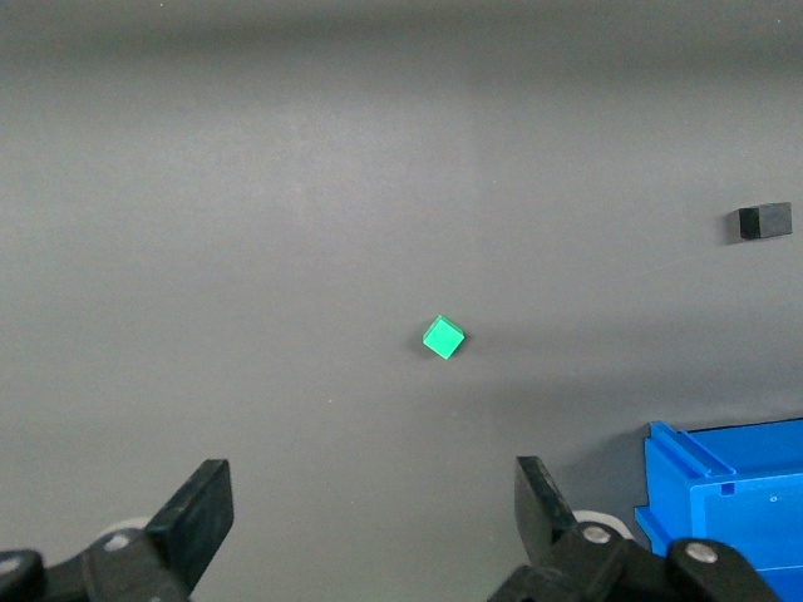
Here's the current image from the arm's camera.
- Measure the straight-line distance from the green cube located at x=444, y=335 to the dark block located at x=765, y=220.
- It comes to 38.7cm.
